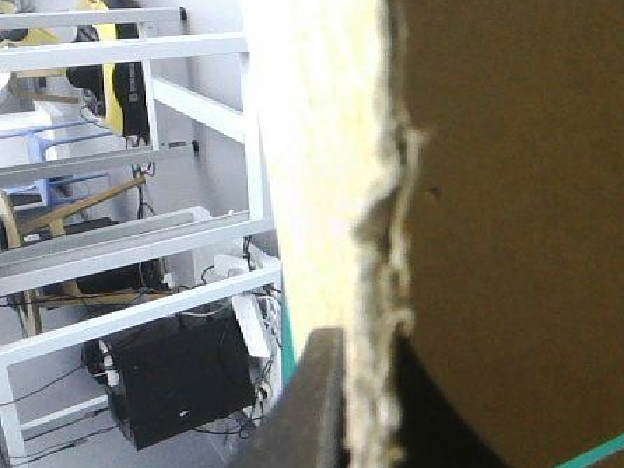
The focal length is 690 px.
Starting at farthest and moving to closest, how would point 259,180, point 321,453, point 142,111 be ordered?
point 142,111
point 259,180
point 321,453

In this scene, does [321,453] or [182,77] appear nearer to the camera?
[321,453]

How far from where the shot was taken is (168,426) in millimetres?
2747

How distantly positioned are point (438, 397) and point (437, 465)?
1.7cm

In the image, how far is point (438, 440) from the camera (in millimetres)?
82

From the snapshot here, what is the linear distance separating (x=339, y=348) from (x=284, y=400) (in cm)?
1.7

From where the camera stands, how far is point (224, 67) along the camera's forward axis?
118.78 inches

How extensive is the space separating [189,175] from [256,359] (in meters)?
1.178

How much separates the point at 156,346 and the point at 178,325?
0.134 metres

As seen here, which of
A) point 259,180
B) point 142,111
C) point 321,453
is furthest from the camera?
point 142,111

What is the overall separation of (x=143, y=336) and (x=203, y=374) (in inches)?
11.79

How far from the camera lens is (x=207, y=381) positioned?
2828 mm

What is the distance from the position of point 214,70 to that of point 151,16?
0.534m

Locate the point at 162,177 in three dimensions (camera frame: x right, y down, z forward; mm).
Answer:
(-867, -334, 4093)

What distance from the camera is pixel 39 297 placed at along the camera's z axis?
12.321ft

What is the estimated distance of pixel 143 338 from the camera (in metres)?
2.678

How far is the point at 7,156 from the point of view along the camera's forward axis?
4.876 meters

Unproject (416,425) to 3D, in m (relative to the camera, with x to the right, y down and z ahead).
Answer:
(0.013, 0.023, 0.085)

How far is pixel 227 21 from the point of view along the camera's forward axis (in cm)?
288.6

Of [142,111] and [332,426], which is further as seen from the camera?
[142,111]

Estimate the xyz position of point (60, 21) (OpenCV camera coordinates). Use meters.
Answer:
(-1.203, -1.023, 3.379)

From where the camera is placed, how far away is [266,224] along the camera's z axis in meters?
2.756
